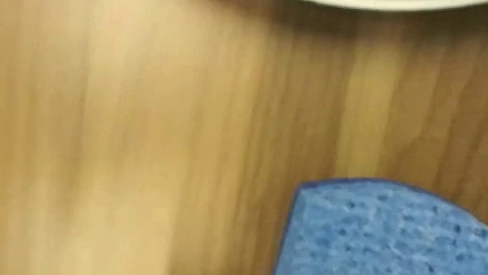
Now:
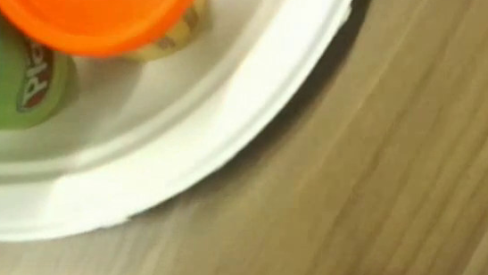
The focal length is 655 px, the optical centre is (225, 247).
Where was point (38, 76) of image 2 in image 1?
out of view
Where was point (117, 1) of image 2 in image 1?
out of view
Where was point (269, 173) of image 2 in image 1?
out of view
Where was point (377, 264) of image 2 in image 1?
out of view
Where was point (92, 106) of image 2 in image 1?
out of view
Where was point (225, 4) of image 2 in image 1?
out of view
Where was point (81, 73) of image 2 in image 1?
out of view
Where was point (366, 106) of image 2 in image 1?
out of view
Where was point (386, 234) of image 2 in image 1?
out of view
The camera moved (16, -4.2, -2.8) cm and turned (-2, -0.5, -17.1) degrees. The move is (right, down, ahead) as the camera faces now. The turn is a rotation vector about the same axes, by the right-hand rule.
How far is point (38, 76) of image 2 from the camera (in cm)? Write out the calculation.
In image 1: out of view, so can't triangulate
Estimated depth ≈ 17.2 cm
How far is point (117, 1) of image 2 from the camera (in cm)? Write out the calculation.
In image 1: out of view, so can't triangulate
Estimated depth ≈ 13.8 cm
